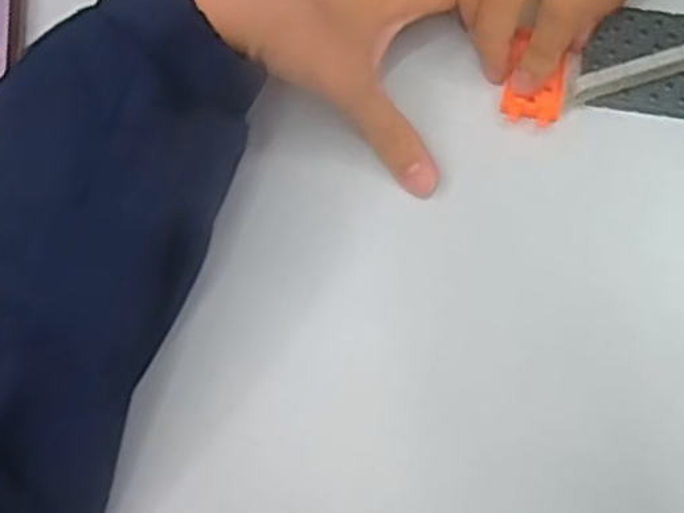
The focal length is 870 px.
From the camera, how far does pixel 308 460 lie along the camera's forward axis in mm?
343

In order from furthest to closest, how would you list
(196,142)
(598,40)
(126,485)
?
(598,40) → (126,485) → (196,142)

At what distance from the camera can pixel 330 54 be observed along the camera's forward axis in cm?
32.0

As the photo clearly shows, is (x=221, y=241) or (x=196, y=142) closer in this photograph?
(x=196, y=142)

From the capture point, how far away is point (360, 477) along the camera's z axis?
0.343 meters

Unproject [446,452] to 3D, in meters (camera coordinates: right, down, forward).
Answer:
(0.041, 0.076, 0.344)

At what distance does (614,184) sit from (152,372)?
0.202m

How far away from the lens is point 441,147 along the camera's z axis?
0.365m

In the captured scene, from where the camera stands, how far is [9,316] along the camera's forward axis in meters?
0.293

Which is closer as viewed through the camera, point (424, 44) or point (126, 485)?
point (126, 485)

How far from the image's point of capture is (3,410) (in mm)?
294

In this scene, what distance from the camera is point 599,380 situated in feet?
1.125

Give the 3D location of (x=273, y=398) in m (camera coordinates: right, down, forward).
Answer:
(-0.026, 0.055, 0.345)

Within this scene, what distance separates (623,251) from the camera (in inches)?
13.87

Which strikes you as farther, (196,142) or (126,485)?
(126,485)

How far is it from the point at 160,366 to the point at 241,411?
3.6 centimetres

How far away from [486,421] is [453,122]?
0.410ft

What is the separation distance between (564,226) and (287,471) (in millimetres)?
148

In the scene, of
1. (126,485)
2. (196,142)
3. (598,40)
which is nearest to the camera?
(196,142)

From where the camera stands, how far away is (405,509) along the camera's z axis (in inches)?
13.40

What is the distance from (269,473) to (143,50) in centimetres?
16.4

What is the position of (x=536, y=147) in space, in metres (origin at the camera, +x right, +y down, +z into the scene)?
(0.083, -0.047, 0.364)

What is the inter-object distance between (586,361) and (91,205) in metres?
0.197
